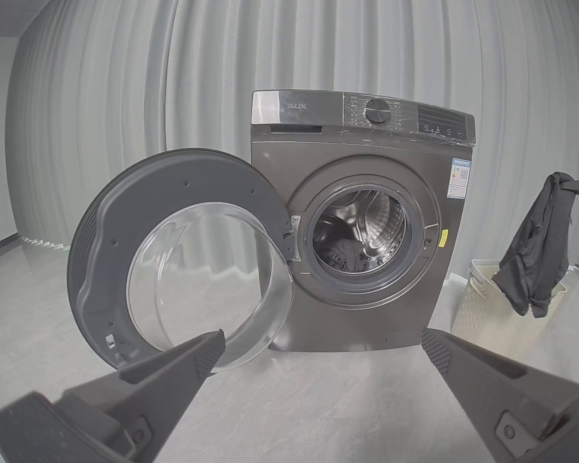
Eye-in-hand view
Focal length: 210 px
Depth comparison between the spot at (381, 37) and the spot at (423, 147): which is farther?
The spot at (381, 37)
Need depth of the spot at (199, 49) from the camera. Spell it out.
Eighty-two centimetres
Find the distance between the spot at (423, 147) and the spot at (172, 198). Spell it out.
Fifty-five centimetres
